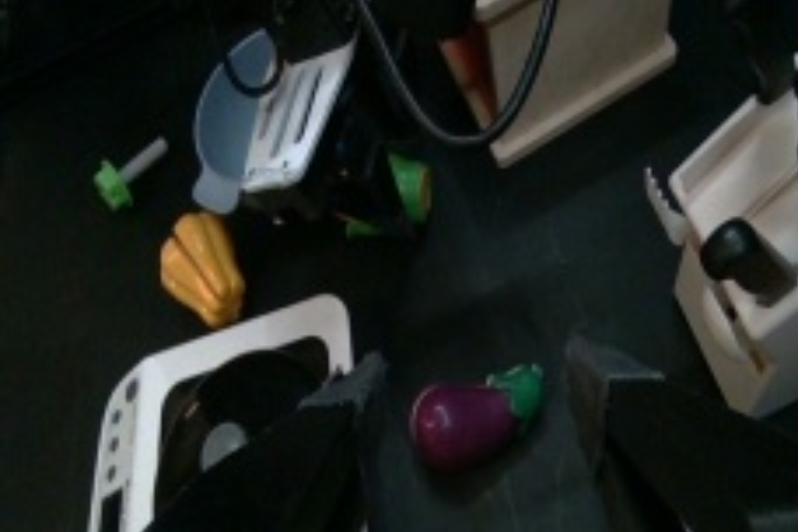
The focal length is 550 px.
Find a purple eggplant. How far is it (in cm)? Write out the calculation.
Location: (453, 425)
Edge pixels: (410, 434), (537, 406)
Size in the image = sqrt((537 - 410)^2 + (434 - 406)^2) = 130 px
Physical size ≈ 7.3 cm
Distance = focal length * physical size / size in the image = 550 * 7.3 / 130 = 30.9 cm
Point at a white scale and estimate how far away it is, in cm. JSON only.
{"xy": [127, 449], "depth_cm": 33.7}
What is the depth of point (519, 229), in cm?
38.3
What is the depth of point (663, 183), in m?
0.376
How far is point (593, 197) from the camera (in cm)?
38.2
